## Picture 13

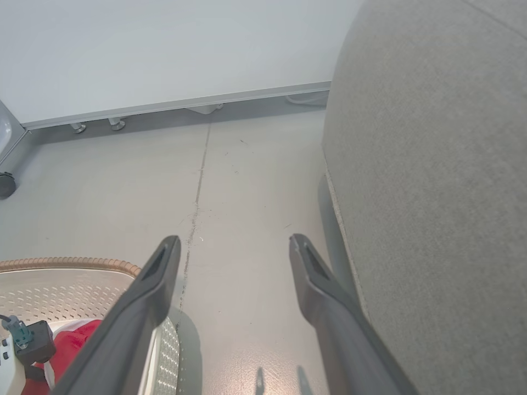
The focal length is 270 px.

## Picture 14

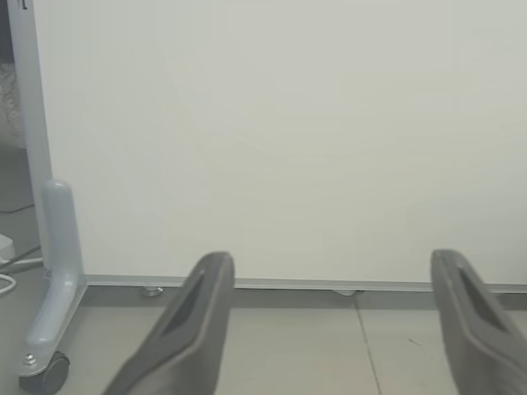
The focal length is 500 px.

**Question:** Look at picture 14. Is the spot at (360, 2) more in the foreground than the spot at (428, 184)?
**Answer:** Yes.

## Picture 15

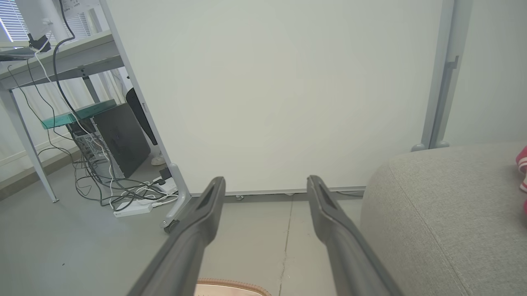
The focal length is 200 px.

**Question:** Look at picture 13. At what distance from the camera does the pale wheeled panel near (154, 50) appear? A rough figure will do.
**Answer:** Roughly 49 centimetres from the viewpoint.

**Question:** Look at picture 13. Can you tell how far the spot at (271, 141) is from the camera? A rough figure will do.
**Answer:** Looks like 59 centimetres.

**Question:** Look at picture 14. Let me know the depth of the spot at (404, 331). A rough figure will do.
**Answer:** Its depth is about 83 centimetres.

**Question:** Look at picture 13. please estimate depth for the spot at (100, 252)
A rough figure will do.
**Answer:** About 43 centimetres.

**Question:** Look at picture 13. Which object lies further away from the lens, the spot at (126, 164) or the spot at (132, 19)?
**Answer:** The spot at (126, 164) is further.

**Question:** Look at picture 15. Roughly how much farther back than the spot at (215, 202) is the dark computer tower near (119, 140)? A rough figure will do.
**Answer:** My estimate is 127 centimetres.

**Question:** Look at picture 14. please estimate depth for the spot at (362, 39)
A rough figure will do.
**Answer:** Around 64 centimetres.

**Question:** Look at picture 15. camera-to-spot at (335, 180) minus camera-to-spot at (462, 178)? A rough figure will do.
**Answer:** Depth difference is 46 centimetres.

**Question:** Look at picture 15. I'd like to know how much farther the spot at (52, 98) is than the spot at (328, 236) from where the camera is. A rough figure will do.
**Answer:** The spot at (52, 98) is farther by 139 centimetres.

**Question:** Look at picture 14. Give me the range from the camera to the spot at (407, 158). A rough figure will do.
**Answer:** Close to 73 centimetres.

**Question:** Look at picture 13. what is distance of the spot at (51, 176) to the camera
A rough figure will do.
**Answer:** It's 56 centimetres away.

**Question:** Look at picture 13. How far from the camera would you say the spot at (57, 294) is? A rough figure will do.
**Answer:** Looks like 28 centimetres.

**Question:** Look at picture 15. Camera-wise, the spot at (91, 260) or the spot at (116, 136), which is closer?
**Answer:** The nearer one is the spot at (91, 260).

